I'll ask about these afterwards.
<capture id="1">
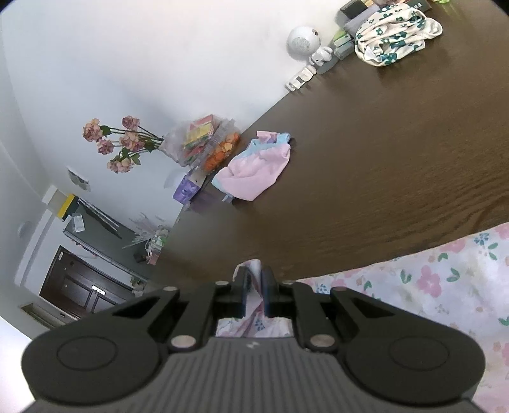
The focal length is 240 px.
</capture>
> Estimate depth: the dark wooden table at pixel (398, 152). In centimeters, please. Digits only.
19.4
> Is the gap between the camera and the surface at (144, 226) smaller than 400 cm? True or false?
true
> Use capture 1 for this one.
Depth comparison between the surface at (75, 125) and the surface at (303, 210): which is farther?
surface at (75, 125)
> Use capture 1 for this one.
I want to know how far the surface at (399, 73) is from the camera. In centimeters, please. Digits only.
24.1
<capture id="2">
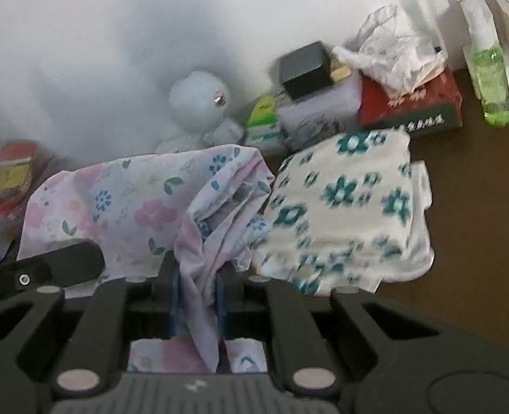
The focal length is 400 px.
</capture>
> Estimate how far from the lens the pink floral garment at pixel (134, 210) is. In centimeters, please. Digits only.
16.7
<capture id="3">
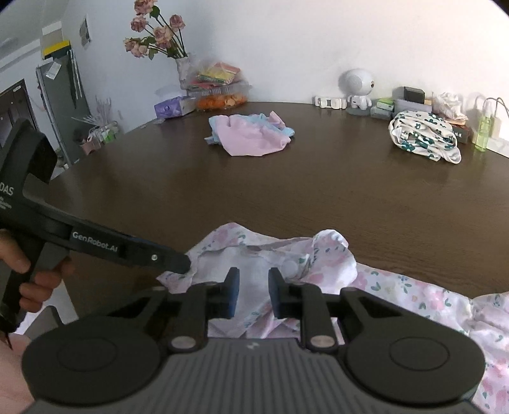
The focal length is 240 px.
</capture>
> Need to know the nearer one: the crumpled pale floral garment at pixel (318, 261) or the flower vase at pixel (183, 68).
crumpled pale floral garment
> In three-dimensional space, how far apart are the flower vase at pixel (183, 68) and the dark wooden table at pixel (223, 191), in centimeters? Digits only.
74.9
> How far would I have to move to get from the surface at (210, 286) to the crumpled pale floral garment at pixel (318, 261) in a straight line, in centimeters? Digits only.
8.4
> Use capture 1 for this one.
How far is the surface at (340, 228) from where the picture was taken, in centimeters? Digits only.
21.4
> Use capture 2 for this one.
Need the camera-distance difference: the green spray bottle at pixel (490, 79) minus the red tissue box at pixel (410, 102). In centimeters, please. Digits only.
-6.7
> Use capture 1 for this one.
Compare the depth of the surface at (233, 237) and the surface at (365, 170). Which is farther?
surface at (233, 237)
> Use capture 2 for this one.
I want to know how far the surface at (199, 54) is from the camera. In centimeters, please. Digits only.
49.6
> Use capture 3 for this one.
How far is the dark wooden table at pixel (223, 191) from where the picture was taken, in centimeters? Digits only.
35.0
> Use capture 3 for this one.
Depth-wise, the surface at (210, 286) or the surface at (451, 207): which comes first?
surface at (210, 286)
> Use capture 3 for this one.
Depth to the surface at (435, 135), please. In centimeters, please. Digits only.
32.7
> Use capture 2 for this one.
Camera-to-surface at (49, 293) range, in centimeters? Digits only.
7.8
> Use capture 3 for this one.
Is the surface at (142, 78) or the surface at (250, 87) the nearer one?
surface at (250, 87)
